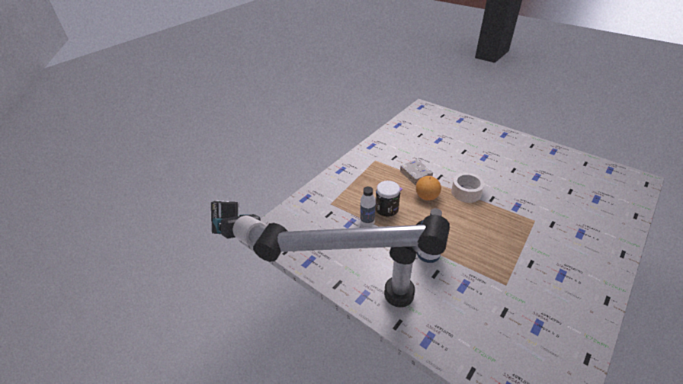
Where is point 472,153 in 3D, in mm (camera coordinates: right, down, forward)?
(503, -147, 1481)

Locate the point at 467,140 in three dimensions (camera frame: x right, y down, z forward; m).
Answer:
(0.504, -0.206, 1.547)

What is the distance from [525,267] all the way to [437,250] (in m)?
0.414

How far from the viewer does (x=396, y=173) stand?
4.601 feet

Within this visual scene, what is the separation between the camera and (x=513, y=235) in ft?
3.824

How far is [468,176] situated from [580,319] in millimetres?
538

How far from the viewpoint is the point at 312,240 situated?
840 millimetres

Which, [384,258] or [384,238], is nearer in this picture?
[384,238]

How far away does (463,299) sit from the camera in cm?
100.6

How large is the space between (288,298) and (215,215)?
0.930 metres

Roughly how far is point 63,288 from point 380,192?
176.3 centimetres

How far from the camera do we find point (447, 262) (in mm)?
1095

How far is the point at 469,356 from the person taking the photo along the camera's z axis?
892 millimetres

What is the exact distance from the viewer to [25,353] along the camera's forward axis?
1691 millimetres

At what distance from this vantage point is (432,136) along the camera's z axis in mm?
1578

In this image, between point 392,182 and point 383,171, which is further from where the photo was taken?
point 383,171

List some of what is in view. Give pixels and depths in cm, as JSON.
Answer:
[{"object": "bottle", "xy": [367, 207], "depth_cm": 115.4}, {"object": "box", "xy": [415, 171], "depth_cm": 136.4}, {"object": "jar", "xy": [387, 198], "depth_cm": 118.5}]

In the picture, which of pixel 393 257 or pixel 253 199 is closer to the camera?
pixel 393 257
